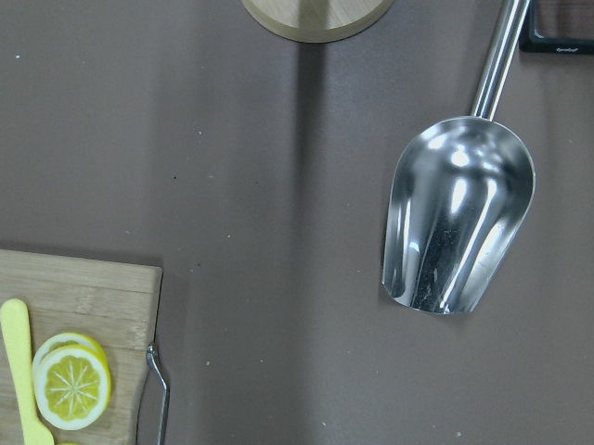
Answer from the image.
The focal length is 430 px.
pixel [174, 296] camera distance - 353 mm
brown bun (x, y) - Not visible
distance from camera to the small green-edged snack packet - Small green-edged snack packet not visible
